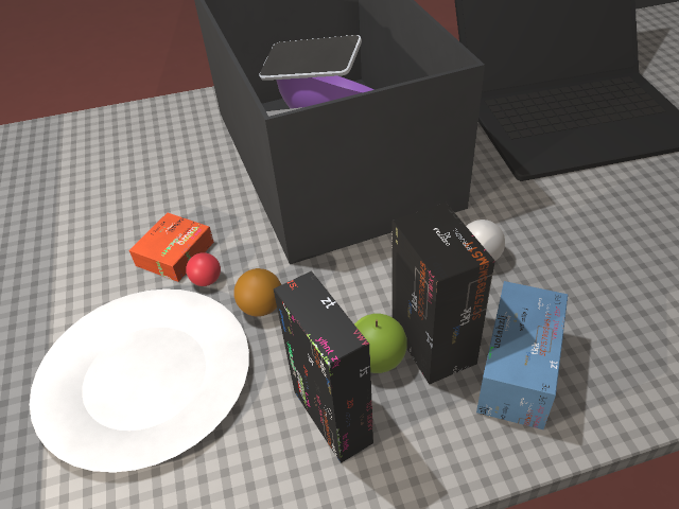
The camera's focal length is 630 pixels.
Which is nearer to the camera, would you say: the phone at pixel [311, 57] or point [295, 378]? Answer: Should be point [295, 378].
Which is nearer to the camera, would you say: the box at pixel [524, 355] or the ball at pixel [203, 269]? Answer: Should be the box.
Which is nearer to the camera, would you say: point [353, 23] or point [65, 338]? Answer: Should be point [65, 338].
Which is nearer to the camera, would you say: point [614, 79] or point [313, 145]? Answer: Should be point [313, 145].
